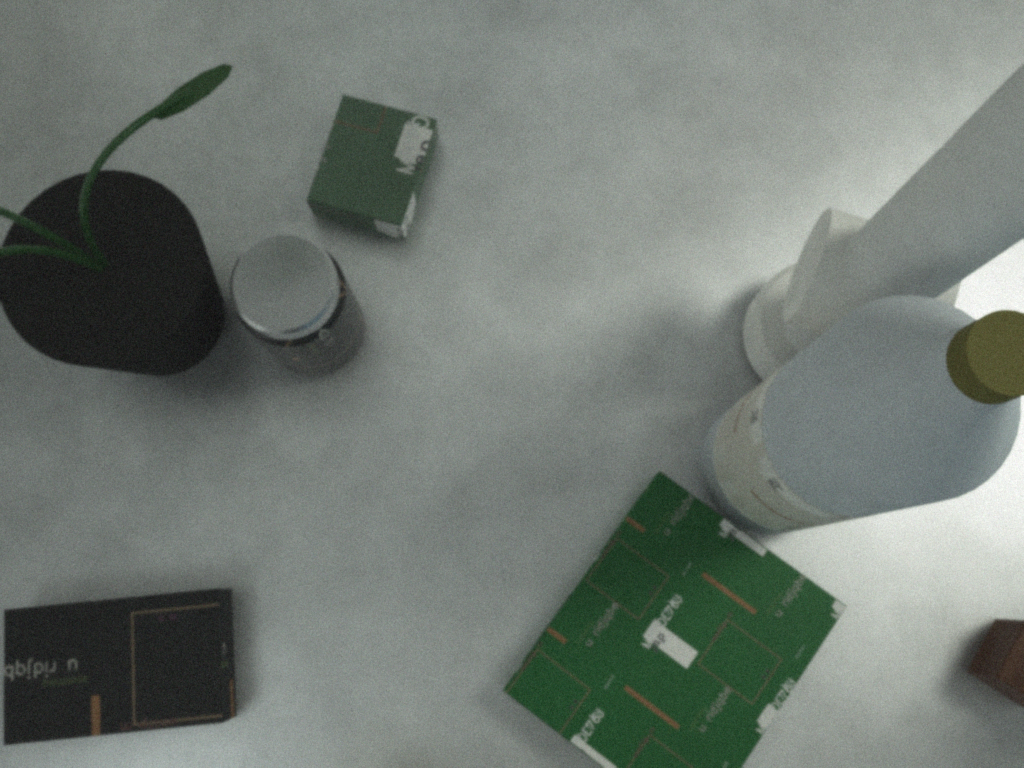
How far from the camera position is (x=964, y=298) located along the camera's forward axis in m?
0.661

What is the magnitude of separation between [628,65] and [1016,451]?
36.8cm

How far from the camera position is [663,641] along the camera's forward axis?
58.7 cm

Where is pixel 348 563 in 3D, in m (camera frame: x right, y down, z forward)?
(-0.103, 0.113, 0.622)

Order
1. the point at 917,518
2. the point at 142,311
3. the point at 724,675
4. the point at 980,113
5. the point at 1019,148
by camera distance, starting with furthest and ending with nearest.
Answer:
the point at 917,518 > the point at 724,675 > the point at 142,311 > the point at 980,113 > the point at 1019,148

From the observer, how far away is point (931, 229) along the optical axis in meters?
0.417

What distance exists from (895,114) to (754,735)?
42.8 centimetres

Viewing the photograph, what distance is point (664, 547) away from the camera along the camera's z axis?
1.964 feet

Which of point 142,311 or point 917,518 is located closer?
point 142,311

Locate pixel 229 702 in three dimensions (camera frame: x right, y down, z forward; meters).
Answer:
(-0.169, 0.190, 0.589)

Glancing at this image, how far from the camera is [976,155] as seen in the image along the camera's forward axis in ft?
1.211

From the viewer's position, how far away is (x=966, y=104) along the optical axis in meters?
0.690

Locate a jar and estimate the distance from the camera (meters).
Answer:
(297, 304), 0.547 meters

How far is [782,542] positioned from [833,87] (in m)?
0.320

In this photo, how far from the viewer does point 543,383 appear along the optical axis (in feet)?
2.121

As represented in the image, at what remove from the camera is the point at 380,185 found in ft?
2.115

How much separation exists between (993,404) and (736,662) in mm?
290

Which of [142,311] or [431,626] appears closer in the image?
[142,311]
